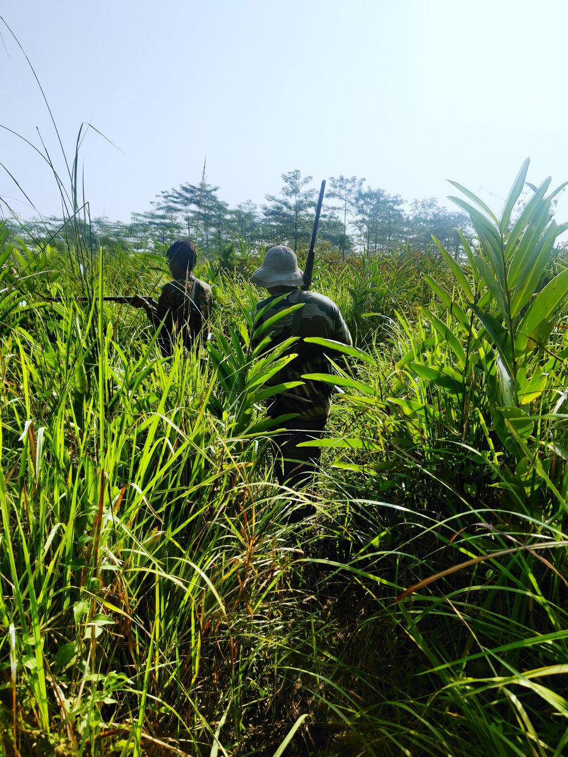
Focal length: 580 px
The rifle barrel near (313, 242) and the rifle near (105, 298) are 1.52 m apart.
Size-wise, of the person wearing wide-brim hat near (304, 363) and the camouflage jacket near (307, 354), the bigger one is the person wearing wide-brim hat.
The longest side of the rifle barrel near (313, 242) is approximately 0.76 m.
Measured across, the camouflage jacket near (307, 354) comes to 0.47 m.
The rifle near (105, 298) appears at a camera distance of 4.12 m.
